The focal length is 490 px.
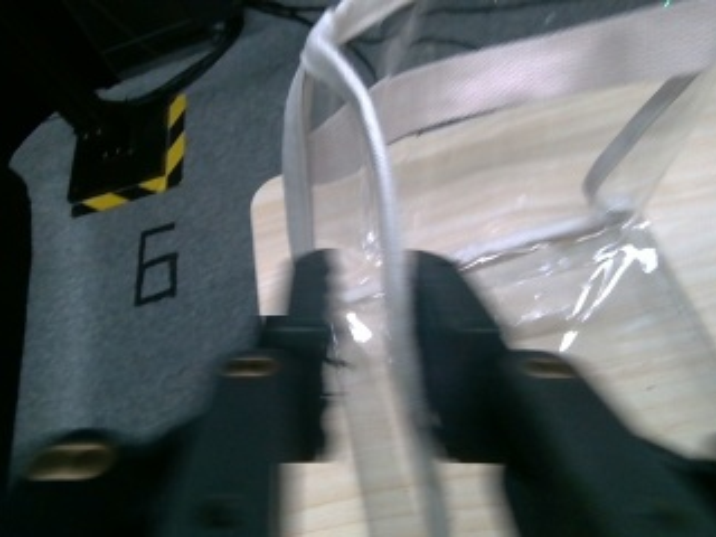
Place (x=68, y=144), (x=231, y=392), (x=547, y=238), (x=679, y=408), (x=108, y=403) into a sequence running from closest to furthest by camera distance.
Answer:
(x=231, y=392) < (x=679, y=408) < (x=547, y=238) < (x=108, y=403) < (x=68, y=144)

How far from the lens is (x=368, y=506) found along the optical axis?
0.871ft

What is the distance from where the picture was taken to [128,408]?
104.4 centimetres

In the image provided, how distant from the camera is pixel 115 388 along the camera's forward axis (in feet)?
3.520

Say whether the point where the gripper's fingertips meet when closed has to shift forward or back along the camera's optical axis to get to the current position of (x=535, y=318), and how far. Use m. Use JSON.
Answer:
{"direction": "forward", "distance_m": 0.178}

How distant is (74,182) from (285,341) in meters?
1.520

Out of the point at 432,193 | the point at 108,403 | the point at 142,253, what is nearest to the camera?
the point at 432,193

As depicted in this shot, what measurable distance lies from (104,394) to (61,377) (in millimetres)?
142

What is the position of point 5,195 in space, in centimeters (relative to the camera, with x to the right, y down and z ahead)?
(-94.1, -19.4, 123.5)

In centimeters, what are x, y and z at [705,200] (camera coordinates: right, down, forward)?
(20.8, -4.1, 30.1)

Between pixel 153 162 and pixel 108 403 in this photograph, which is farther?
pixel 153 162

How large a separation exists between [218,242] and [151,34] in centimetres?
74.0

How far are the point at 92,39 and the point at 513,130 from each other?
140.6cm

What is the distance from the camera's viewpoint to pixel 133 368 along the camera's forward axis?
3.561 ft

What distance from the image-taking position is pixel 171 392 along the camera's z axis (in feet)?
3.414

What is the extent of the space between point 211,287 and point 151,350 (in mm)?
199

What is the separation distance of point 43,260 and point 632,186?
4.681 feet

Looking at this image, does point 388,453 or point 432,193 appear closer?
point 388,453

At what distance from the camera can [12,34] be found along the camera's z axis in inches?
39.50

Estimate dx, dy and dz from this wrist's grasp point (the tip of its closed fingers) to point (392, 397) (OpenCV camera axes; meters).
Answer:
(0.017, 0.068, 0.174)

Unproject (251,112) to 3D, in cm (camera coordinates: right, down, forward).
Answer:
(-30.1, -44.0, 135.8)

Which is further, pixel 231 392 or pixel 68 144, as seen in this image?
pixel 68 144

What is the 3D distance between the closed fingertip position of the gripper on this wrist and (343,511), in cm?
19.9

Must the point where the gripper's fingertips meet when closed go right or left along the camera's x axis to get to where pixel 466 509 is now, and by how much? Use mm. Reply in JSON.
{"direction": "right", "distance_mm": 54}

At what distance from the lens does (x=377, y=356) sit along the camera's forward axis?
0.986 ft

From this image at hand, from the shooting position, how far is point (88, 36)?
1.301 m

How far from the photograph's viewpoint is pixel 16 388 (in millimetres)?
1104
